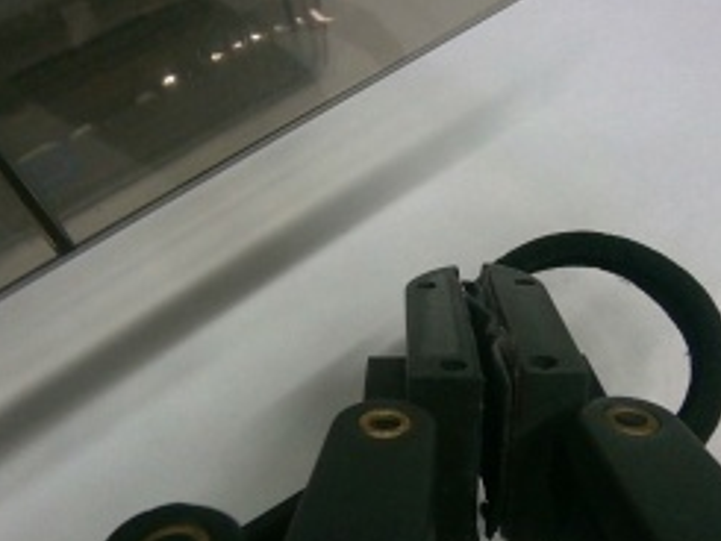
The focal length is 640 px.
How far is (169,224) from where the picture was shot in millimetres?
158

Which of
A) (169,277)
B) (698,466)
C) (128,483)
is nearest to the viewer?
(698,466)

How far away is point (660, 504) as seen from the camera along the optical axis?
0.056 metres

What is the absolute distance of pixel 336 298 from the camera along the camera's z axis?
144 mm

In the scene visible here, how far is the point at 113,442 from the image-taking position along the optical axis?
0.419ft

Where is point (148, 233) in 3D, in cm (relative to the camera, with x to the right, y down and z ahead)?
(-5.0, -0.9, 15.7)

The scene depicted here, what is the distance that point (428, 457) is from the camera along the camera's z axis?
0.214 ft

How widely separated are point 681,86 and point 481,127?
61 millimetres

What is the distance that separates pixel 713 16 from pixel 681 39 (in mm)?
17

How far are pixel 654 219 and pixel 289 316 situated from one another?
3.58 inches

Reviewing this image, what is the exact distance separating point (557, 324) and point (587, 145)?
0.099m

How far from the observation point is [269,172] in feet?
0.543

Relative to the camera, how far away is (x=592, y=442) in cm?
6.6

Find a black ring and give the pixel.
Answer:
[651, 307]

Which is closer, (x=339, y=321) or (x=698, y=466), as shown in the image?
(x=698, y=466)

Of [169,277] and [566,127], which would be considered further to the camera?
[566,127]

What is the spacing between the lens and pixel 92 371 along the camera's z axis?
137mm

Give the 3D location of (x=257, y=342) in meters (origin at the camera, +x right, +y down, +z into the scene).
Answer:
(-0.022, 0.016, 0.139)
